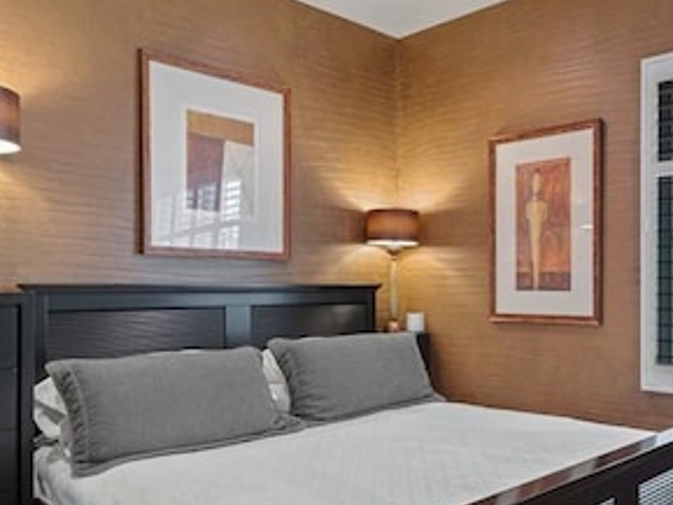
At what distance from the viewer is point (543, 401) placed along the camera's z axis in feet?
12.2

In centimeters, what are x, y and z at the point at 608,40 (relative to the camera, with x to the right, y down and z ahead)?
(138, -106, 350)

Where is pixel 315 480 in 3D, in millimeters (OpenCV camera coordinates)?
(-60, 713, 2173)

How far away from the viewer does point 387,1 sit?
160 inches

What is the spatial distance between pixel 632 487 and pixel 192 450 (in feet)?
4.93

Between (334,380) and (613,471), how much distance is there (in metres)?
1.52

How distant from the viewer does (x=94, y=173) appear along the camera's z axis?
3263 mm

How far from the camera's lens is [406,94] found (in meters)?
4.55

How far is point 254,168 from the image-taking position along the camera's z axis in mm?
3788

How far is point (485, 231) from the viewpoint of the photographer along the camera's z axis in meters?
4.05

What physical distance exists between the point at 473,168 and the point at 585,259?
0.91m

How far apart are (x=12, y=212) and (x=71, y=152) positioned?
0.37 m

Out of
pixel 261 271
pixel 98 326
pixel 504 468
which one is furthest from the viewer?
pixel 261 271

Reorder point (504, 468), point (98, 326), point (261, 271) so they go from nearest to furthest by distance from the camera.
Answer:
point (504, 468), point (98, 326), point (261, 271)

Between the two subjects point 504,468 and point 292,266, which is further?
point 292,266

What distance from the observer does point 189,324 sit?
3.40 meters

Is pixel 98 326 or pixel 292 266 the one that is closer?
pixel 98 326

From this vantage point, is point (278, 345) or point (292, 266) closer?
point (278, 345)

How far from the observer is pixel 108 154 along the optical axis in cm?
331

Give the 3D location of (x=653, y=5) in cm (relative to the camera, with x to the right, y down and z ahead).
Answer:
(153, -118, 334)

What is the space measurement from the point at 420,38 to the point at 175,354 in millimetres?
2682

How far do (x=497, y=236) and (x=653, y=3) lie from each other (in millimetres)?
1414

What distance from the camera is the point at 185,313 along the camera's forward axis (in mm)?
3386
